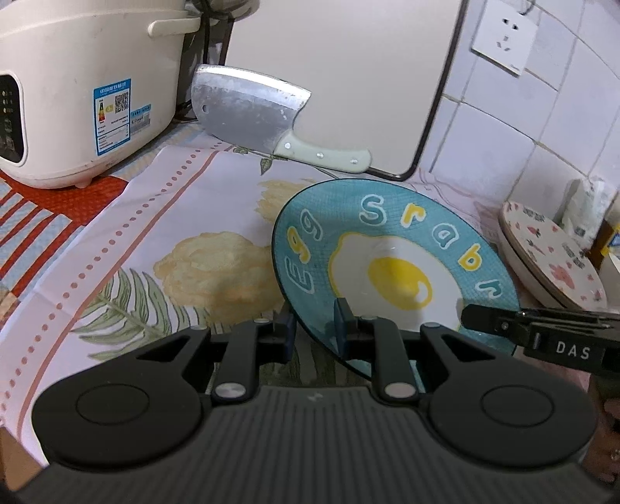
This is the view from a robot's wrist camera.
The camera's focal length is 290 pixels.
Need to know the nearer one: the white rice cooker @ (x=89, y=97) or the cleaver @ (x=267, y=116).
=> The closer one is the white rice cooker.
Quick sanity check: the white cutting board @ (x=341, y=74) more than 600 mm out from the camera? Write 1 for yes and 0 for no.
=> 0
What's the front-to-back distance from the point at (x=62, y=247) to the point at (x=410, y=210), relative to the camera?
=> About 75 mm further away.
